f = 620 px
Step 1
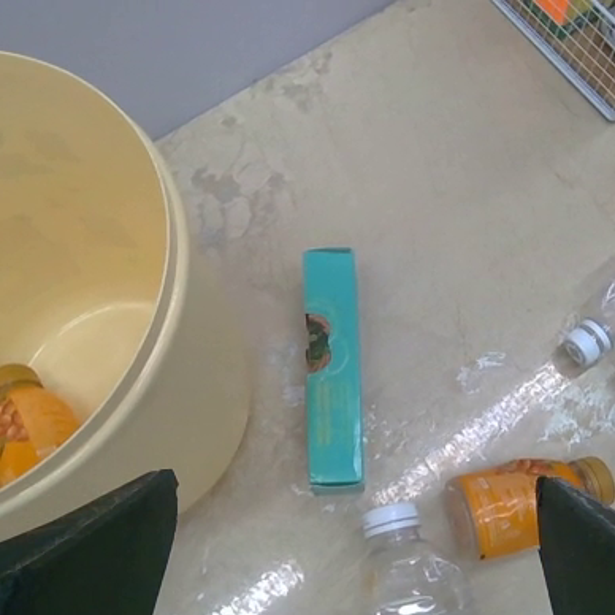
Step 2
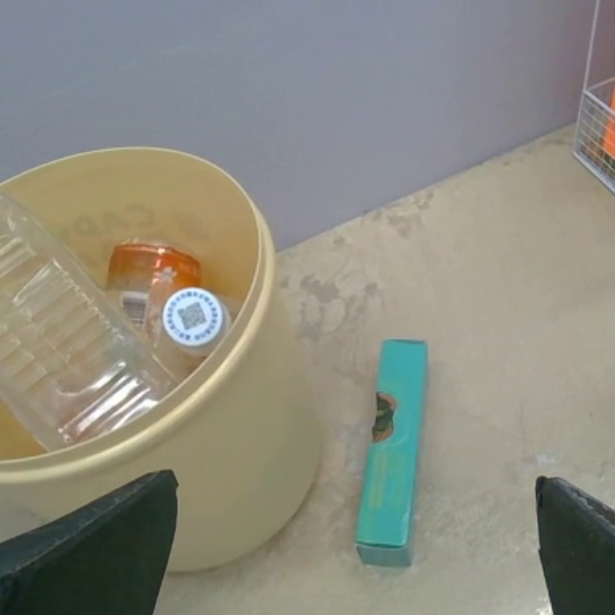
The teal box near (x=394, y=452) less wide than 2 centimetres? No.
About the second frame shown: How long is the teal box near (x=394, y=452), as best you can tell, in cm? About 19.4 centimetres.
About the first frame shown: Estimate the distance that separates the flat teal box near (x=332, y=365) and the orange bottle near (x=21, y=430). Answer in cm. About 21.7 centimetres.
